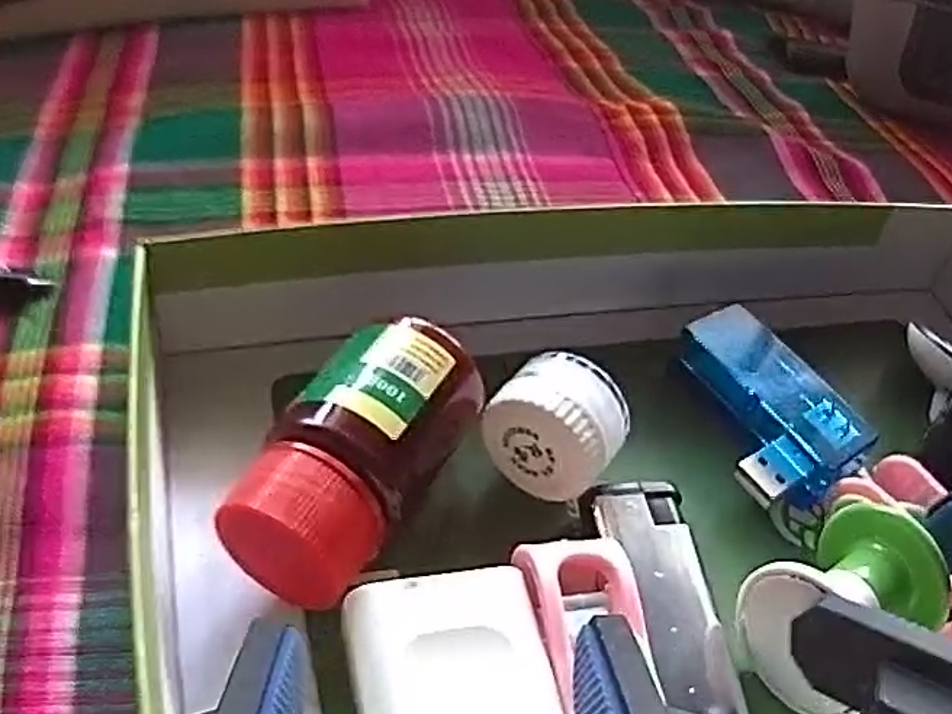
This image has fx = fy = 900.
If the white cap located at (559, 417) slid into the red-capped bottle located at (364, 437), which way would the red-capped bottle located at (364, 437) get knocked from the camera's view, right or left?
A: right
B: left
B
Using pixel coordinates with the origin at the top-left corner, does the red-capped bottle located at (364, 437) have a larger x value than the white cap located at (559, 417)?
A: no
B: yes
A
